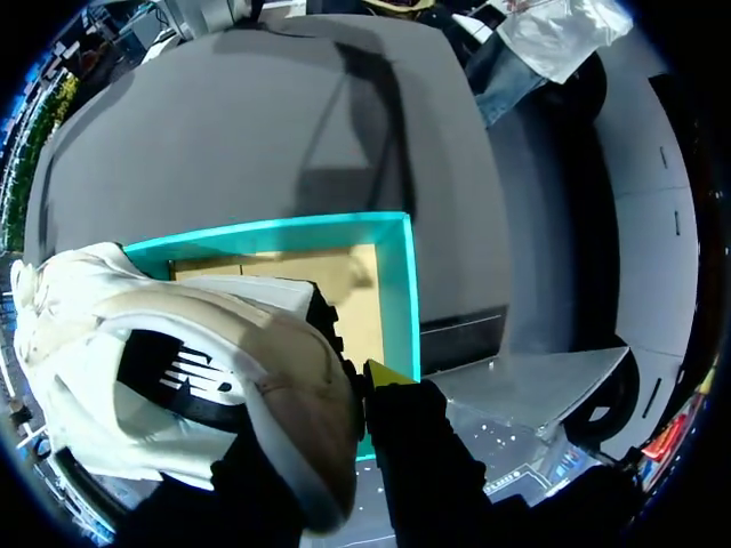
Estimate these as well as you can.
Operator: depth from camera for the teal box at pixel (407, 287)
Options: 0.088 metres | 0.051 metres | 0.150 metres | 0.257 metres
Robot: 0.257 metres
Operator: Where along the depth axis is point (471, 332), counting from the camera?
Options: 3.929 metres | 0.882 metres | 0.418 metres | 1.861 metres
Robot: 0.418 metres
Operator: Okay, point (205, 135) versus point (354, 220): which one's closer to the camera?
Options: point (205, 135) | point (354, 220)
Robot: point (354, 220)
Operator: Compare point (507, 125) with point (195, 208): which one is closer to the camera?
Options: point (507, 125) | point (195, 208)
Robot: point (195, 208)
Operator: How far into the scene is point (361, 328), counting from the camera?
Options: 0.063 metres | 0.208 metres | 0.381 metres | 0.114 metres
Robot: 0.381 metres
